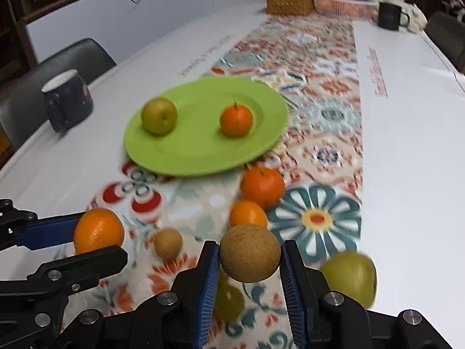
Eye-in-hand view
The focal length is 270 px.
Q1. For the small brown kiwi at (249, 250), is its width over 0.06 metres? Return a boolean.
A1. false

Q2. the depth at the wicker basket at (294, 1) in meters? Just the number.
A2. 0.797

